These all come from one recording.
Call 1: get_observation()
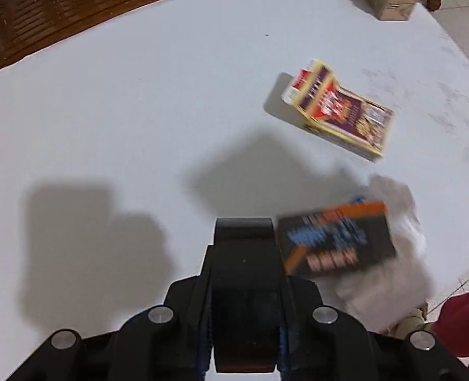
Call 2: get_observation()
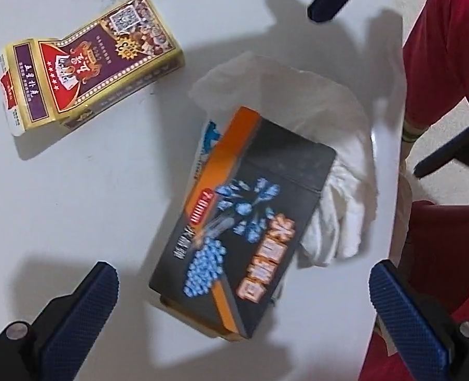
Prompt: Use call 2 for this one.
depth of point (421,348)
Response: 2.7 inches

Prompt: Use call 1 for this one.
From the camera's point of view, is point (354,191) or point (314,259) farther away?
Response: point (354,191)

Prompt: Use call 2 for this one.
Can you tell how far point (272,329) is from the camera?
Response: 6.9 inches

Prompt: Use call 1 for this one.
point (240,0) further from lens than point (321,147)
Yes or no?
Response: yes

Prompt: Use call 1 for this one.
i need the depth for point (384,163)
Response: 11.9 inches

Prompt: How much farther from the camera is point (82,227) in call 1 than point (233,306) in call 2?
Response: 6.3 inches

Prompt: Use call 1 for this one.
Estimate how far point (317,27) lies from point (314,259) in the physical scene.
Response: 11.7 inches

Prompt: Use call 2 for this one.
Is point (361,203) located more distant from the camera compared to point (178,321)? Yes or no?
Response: no

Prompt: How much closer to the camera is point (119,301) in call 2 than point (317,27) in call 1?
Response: 7.3 inches

